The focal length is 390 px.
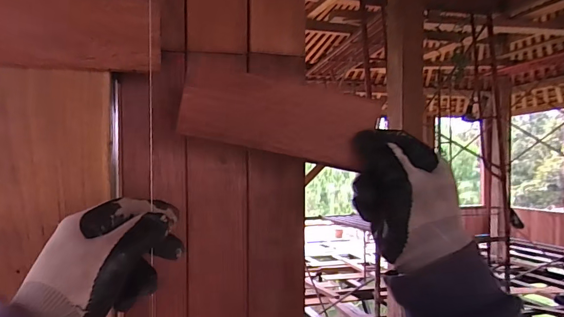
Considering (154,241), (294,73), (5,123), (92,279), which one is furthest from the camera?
(294,73)

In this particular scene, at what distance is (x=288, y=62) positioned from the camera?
0.432 meters

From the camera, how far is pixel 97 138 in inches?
13.29

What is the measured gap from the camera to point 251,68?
1.384ft

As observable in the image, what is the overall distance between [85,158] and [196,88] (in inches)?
4.76

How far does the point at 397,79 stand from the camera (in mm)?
2642

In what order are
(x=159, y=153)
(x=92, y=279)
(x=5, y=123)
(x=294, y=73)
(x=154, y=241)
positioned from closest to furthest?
(x=92, y=279), (x=154, y=241), (x=5, y=123), (x=159, y=153), (x=294, y=73)

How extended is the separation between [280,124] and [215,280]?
7.20 inches

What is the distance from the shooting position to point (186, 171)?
1.296ft

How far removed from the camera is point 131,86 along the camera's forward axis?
37.0 centimetres

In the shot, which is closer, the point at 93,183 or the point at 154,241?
the point at 154,241

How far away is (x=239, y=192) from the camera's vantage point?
41.4cm

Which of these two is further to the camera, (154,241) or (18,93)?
(18,93)

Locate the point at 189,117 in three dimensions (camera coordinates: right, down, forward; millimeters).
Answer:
(-84, -37, 340)

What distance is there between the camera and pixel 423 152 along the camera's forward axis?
1.164 feet

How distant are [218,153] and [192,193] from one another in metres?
0.051

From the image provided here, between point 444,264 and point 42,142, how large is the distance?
0.354 meters

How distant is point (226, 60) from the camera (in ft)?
1.361

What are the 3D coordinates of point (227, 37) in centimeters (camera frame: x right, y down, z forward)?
(-6.0, -12.9, 41.5)

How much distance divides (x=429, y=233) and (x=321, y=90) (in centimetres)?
15.0

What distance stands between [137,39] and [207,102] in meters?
0.086

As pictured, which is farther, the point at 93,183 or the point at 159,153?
the point at 159,153

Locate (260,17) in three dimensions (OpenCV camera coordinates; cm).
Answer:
(-2.5, -15.1, 42.3)
